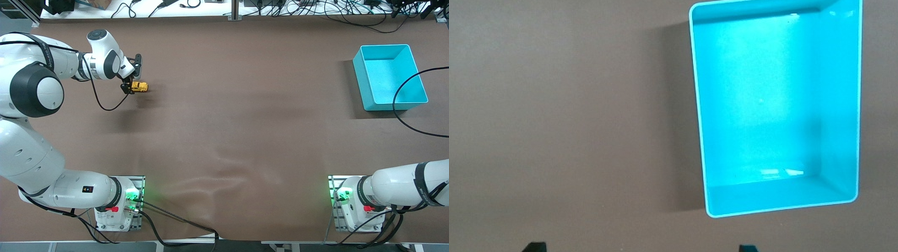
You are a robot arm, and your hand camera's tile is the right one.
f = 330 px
* **gripper lateral delta to the empty bin at pixel [780, 198] (centimeters; use signs: + is right):** 20.0
* **forward gap from the jaw tips along the gripper's pointing direction to the empty bin at pixel [780, 198] (centimeters):** 36.5
